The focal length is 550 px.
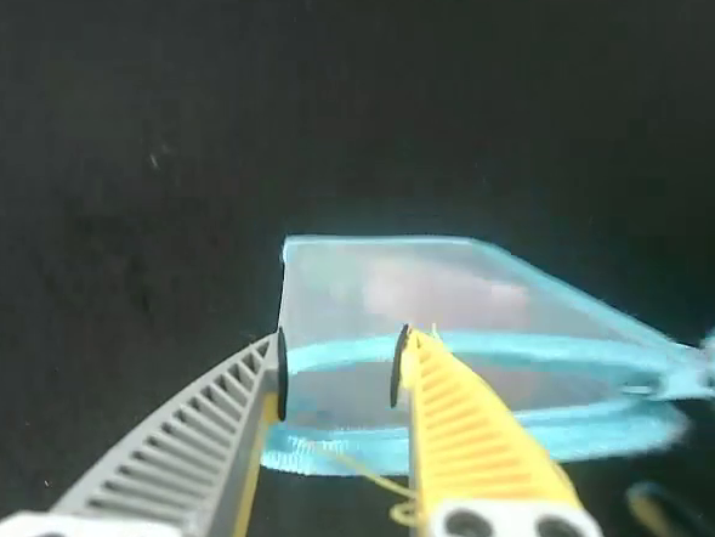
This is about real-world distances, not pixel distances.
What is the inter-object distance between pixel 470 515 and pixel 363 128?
0.302 meters

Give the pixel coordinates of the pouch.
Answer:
[454,287]

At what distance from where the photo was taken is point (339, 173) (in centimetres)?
35.0

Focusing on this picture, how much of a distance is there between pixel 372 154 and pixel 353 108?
0.033 meters

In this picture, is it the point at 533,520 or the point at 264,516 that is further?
the point at 264,516

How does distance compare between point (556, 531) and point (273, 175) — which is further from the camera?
point (273, 175)

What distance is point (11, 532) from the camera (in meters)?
0.071

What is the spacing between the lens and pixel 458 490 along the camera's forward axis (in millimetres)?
89

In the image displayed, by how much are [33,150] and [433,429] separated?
35.9 centimetres

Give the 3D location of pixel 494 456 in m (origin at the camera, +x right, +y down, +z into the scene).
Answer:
(0.023, 0.032, 0.095)

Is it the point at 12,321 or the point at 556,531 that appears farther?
the point at 12,321

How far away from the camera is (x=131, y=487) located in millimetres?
86

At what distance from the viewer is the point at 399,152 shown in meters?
0.350

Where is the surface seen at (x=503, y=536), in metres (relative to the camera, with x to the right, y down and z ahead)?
(0.019, 0.035, 0.074)

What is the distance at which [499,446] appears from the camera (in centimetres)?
9.7

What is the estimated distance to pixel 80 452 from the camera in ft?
1.069

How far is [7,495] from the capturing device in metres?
0.321

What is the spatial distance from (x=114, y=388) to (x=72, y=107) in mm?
187
